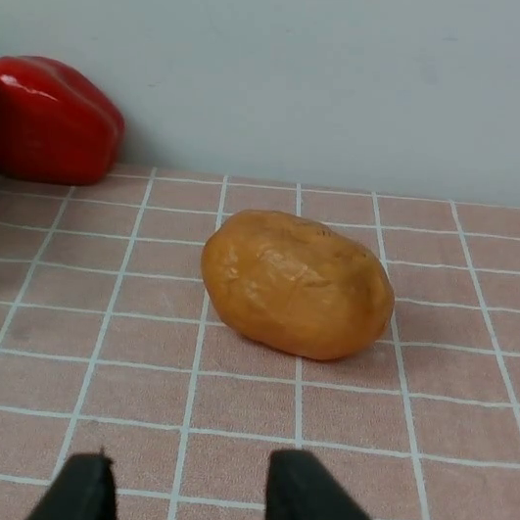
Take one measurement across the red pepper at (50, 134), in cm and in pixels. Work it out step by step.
Physical span: about 7.5 cm
Opposite edges: (44, 182), (61, 63)
Apparent span = sqrt((61 - 44)^2 + (182 - 63)^2) = 120 px
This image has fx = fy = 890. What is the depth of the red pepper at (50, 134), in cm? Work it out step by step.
Depth = focal length * physical span / apparent span = 890 * 7.5 / 120 = 55.6 cm
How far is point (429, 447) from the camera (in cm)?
36.9
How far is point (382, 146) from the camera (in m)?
0.564
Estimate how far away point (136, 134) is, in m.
0.595
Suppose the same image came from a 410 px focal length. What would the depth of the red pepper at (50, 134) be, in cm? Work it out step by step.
Depth = focal length * physical span / apparent span = 410 * 7.5 / 120 = 25.6 cm
